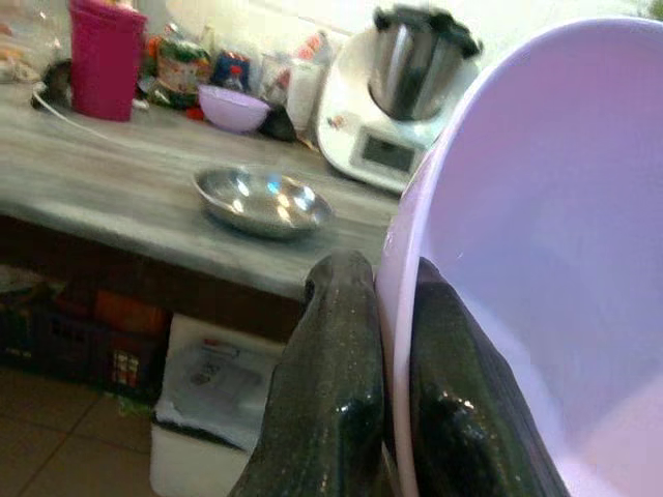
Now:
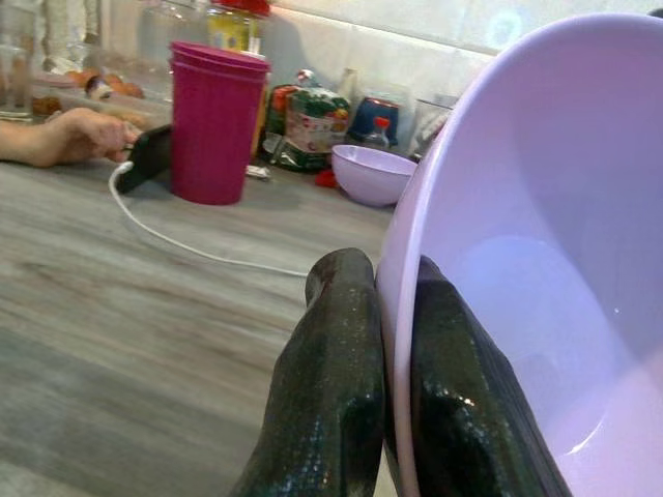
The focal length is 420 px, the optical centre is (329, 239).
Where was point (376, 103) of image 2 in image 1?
[231, 55]
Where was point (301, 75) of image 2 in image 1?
[168, 28]
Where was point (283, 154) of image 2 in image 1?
[157, 93]
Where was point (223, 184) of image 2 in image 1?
[117, 106]
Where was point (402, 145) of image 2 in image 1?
[253, 89]
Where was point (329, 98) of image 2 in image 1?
[193, 49]
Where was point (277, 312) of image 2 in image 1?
[173, 172]
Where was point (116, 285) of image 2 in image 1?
[66, 154]
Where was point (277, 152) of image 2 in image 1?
[151, 91]
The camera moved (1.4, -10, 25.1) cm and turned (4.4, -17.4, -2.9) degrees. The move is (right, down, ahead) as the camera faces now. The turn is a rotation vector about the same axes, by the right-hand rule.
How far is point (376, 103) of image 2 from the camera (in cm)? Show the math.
Same point in image 1: (231, 55)
Lens distortion: small
Corrected for the turn = (231, 55) rotated by (-4.4, 17.4, 2.9) degrees = (369, 94)
Disparity in y = 94 − 103 = -9 px, too small to triangulate
Depth ≈ 69.2 cm
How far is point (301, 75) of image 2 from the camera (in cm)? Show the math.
Same point in image 1: (168, 28)
Lens distortion: small
Corrected for the turn = (168, 28) rotated by (-4.4, 17.4, 2.9) degrees = (315, 74)
Disparity in x = 315 − 301 = 14 px
Pixels from centre = 315 − 329 = -14 px
Depth = (focal length × move right − pixels from centre × move ahead) ÷ disparity = (420 × 1.4 − (-14) × 25.1) ÷ 14 = (588 − (-351.4)) ÷ 14 = 939.4 ÷ 14 = 67.1 cm
